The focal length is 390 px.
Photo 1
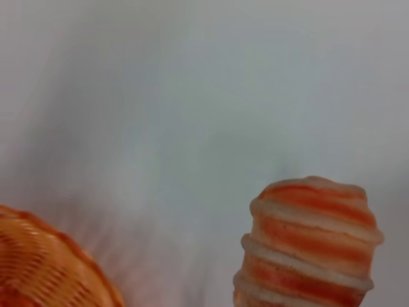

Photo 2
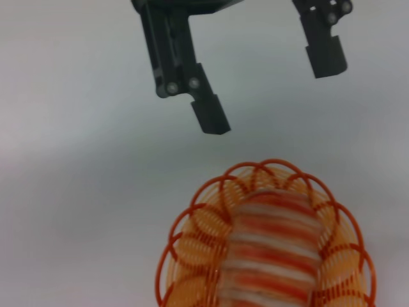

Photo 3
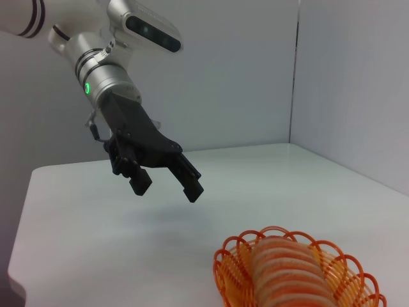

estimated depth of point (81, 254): 18.1 inches.
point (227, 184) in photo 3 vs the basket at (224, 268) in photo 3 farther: Point (227, 184) in photo 3.
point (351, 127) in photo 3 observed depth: 29.3 inches.
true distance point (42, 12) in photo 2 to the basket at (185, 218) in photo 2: 9.8 inches.
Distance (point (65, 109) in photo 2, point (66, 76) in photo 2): 1.3 inches.
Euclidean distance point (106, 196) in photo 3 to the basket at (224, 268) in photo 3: 12.0 inches.
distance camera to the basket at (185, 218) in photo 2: 12.0 inches.
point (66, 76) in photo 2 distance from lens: 13.9 inches.
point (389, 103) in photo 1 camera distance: 10.7 inches.
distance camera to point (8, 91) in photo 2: 13.7 inches.
